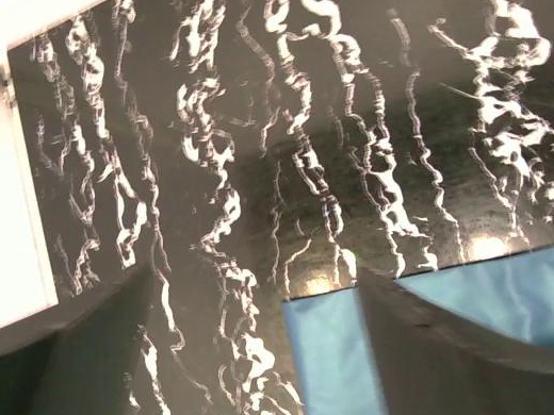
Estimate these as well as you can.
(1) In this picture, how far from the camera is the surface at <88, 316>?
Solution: Roughly 9.5 cm.
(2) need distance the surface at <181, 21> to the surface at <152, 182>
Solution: Roughly 17.0 cm.
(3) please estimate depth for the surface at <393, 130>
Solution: Roughly 37.3 cm.
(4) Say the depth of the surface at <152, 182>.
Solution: Roughly 44.1 cm.
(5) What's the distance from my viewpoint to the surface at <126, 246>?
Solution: Roughly 45.0 cm.
